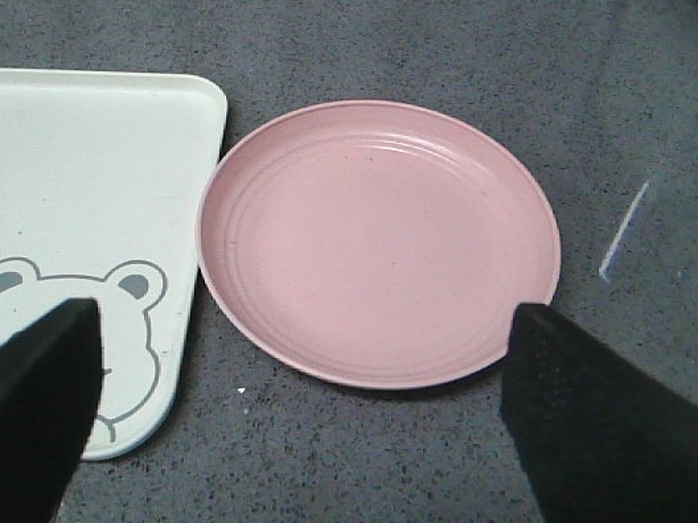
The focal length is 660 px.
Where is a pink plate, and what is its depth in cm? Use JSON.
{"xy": [376, 238], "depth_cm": 38.4}
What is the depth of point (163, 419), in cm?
30.8
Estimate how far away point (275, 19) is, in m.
0.548
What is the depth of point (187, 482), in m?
0.296
